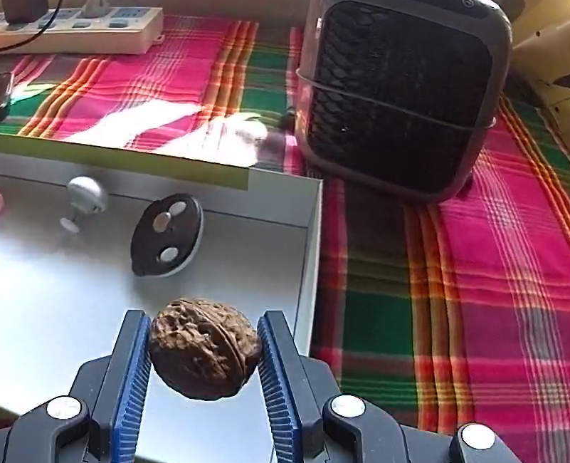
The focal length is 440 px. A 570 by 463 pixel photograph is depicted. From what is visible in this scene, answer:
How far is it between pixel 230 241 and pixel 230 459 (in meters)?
0.112

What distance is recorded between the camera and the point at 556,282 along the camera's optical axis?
0.246 meters

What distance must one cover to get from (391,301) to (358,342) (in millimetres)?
32

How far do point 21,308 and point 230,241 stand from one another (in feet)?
0.371

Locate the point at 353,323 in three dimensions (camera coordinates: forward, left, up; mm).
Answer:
(210, -34, -45)

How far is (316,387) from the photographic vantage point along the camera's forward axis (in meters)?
0.091

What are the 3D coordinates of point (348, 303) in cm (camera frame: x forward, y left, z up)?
(21.7, -3.2, -3.6)

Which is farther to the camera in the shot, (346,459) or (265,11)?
(265,11)

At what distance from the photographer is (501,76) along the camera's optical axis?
0.670 feet

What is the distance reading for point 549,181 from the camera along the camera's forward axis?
326 millimetres

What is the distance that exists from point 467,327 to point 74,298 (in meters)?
0.201

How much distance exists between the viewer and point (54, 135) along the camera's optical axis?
27.5cm

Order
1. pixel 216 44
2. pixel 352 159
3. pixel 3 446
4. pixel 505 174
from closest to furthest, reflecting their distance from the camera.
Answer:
pixel 3 446 → pixel 352 159 → pixel 505 174 → pixel 216 44

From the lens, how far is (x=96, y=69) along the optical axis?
34.8 cm

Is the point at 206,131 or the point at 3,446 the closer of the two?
the point at 3,446

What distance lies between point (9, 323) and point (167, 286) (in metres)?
0.081

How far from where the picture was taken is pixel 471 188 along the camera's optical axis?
298mm

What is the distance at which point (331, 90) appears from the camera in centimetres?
23.6

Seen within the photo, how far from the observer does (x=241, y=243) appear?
0.229 m

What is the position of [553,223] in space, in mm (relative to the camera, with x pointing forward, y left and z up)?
(288, -206, 4)

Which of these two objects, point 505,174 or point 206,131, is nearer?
point 206,131

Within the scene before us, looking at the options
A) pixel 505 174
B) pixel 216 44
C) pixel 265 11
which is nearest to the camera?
pixel 505 174

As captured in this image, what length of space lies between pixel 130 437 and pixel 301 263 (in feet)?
0.505
